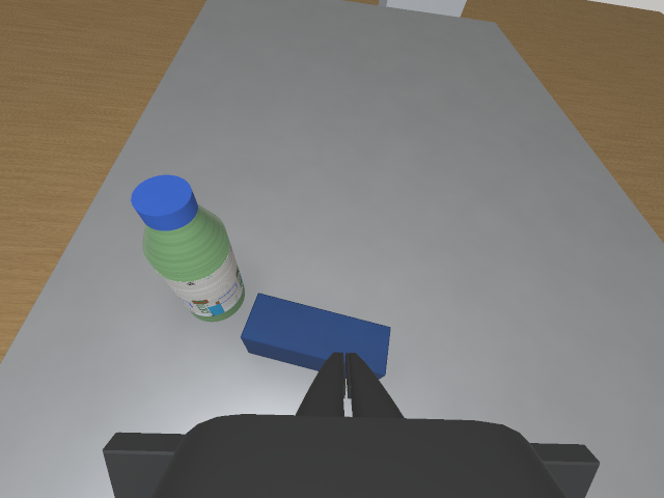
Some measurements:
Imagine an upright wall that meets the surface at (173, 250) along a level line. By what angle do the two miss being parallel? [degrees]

Roughly 25 degrees.

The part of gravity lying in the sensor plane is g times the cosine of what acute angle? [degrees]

Roughly 57 degrees.

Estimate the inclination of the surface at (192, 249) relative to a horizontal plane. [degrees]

Roughly 65 degrees.

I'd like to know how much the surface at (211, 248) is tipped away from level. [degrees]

Roughly 65 degrees.

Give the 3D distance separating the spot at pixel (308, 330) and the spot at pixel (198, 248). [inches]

Roughly 3.8 inches.

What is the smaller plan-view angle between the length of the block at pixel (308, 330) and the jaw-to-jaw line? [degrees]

Roughly 11 degrees.

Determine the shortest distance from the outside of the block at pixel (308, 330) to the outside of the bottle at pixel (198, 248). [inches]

Roughly 0.9 inches.

